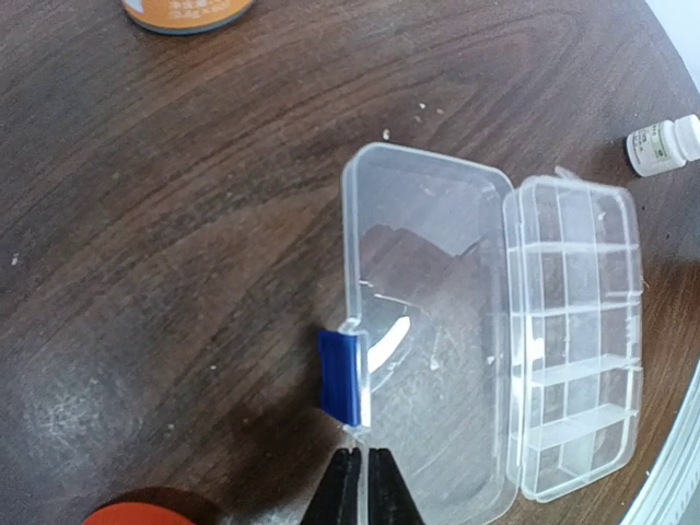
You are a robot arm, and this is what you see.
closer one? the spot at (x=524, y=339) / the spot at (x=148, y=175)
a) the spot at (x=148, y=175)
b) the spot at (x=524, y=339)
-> a) the spot at (x=148, y=175)
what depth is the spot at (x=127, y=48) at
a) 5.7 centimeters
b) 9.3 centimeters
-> b) 9.3 centimeters
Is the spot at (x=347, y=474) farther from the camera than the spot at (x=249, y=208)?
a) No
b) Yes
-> a) No
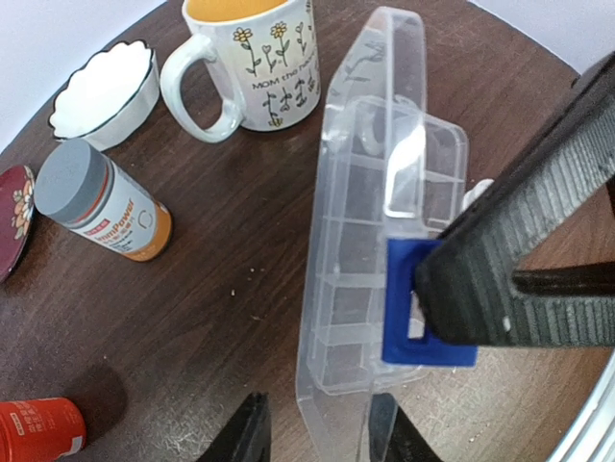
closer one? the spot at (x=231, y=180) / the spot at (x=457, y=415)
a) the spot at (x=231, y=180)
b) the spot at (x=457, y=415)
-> b) the spot at (x=457, y=415)
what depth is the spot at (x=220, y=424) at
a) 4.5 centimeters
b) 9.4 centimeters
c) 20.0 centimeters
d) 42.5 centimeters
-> c) 20.0 centimeters
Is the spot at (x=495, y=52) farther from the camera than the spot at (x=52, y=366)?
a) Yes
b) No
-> a) Yes
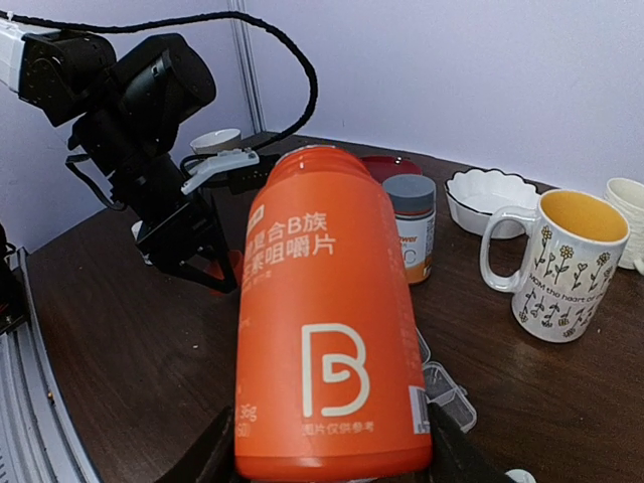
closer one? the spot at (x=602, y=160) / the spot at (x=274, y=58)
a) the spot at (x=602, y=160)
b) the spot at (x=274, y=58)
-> a) the spot at (x=602, y=160)
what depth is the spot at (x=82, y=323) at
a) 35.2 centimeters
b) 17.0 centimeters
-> a) 35.2 centimeters
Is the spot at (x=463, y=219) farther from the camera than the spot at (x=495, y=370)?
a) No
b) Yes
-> b) Yes
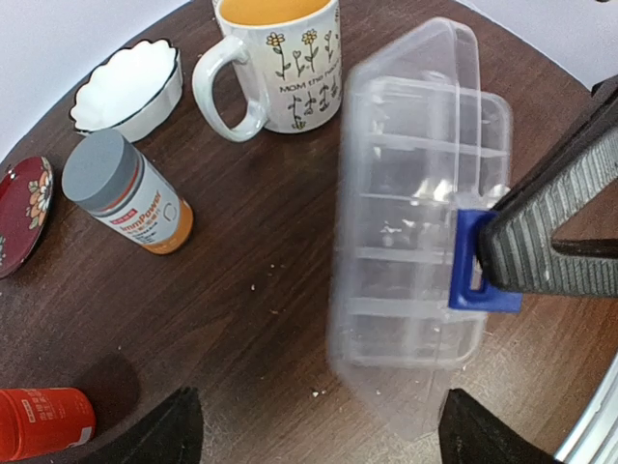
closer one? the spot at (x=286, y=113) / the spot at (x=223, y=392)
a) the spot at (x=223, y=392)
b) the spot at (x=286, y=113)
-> a) the spot at (x=223, y=392)
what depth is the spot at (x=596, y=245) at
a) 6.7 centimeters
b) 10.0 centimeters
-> a) 6.7 centimeters
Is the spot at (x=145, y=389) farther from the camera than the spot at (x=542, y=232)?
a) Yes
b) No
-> a) Yes
